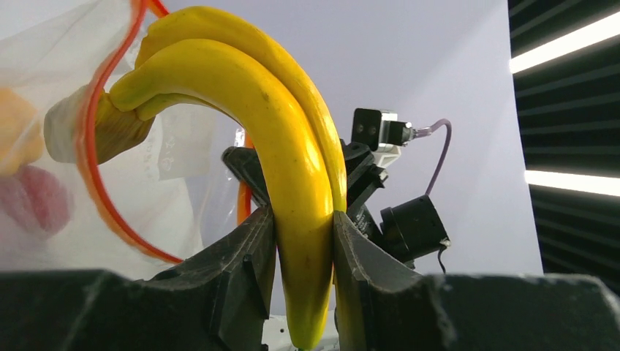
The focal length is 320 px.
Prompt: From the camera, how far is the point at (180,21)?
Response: It's roughly 134 mm from the lens.

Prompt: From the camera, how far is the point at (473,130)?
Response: It's roughly 882 mm from the lens.

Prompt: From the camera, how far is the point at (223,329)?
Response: It's roughly 75 mm from the lens.

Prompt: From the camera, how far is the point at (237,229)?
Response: It's roughly 112 mm from the lens.

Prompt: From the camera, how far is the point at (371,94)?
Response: It's roughly 813 mm from the lens.

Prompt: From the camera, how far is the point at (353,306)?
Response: It's roughly 82 mm from the lens.

